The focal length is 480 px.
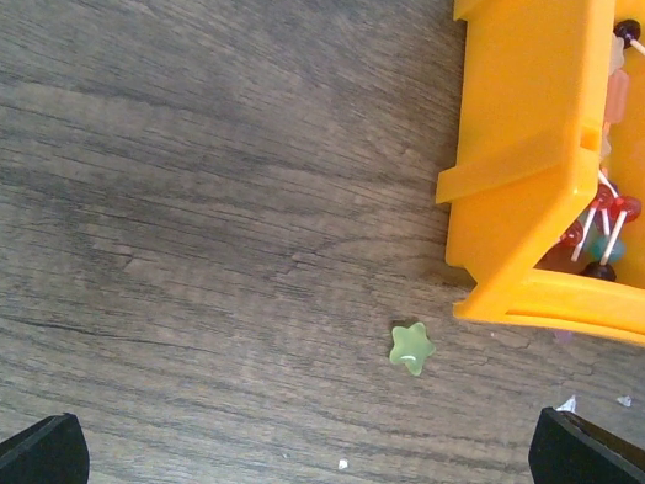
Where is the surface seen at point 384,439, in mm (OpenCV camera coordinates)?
(26, 82, 197)

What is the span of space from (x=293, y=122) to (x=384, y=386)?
0.115 m

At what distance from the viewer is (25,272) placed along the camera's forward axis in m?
0.154

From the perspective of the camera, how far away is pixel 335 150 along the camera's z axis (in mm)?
204

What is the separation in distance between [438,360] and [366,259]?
0.056m

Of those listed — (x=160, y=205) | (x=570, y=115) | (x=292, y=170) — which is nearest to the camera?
(x=570, y=115)

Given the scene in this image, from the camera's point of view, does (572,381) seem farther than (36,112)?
Yes

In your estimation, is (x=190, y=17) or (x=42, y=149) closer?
(x=42, y=149)

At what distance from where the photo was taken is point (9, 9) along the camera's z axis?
0.162m

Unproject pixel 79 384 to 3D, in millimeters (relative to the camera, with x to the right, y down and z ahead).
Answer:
(-81, 48, 156)

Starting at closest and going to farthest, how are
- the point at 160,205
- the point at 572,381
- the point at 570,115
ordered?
the point at 570,115
the point at 160,205
the point at 572,381

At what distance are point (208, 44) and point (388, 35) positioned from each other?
0.273 ft

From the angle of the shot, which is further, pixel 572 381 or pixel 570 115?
pixel 572 381

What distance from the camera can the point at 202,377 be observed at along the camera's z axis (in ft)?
0.563

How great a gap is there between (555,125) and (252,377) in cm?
13.6

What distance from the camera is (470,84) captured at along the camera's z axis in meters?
0.226

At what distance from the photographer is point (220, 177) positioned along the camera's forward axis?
18.4 centimetres

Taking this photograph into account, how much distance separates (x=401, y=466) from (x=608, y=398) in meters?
0.127

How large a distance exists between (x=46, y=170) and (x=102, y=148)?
0.79 inches

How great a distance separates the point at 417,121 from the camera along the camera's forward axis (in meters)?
0.223

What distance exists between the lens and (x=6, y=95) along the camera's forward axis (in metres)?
0.159

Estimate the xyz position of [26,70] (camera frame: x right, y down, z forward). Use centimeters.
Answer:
(-10.1, -5.8, 16.2)

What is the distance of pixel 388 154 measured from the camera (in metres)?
0.214
